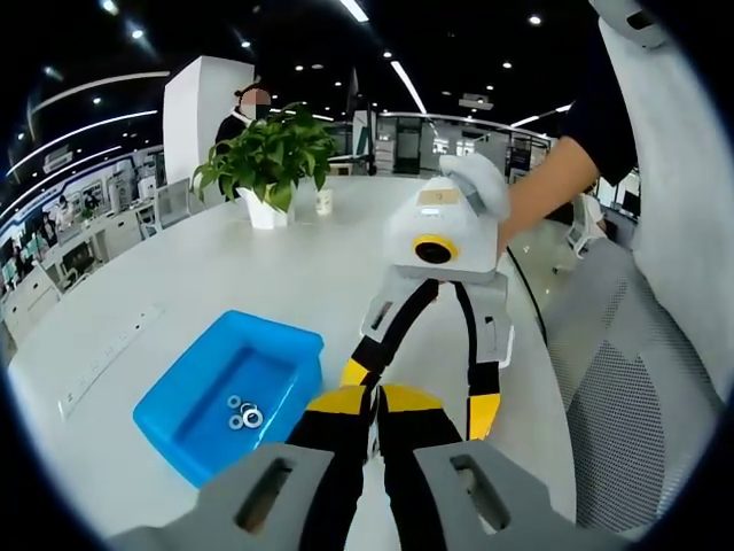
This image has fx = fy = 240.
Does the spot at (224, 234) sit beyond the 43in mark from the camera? No
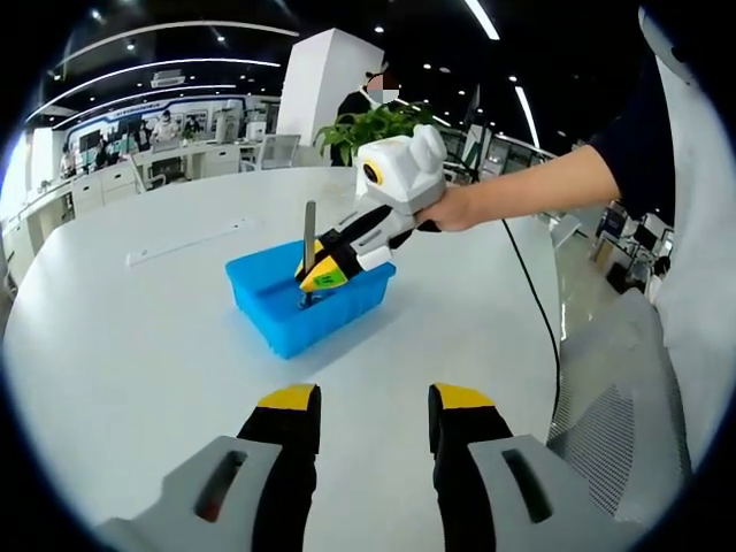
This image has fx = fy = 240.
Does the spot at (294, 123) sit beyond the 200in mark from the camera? No
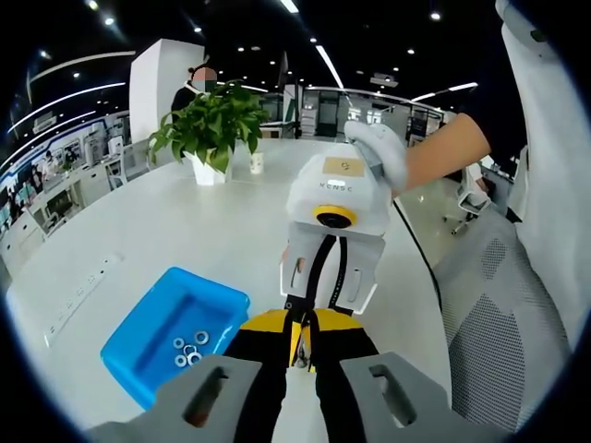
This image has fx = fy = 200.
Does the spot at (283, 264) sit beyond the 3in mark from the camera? Yes
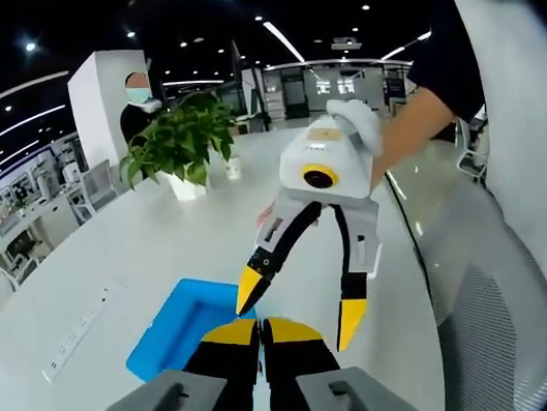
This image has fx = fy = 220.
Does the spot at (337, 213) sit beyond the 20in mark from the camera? No
